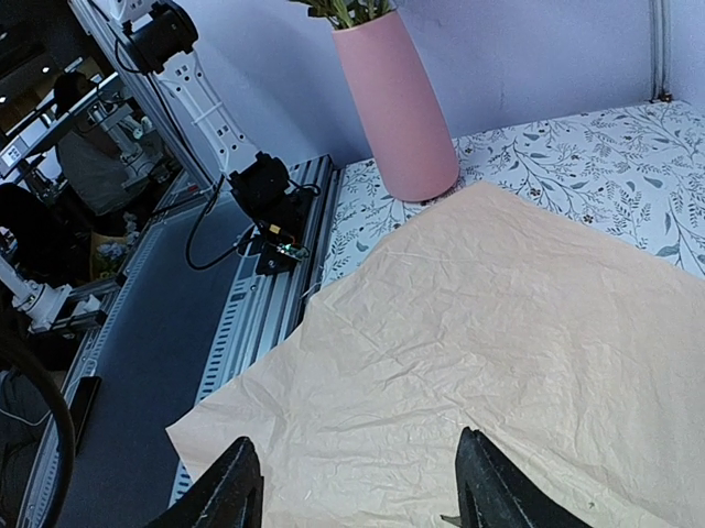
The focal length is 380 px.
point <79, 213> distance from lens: 102 inches
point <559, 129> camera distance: 22 inches
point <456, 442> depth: 12 inches
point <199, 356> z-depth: 20 inches
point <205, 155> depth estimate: 31 inches
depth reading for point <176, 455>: 16 inches
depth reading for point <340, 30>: 15 inches
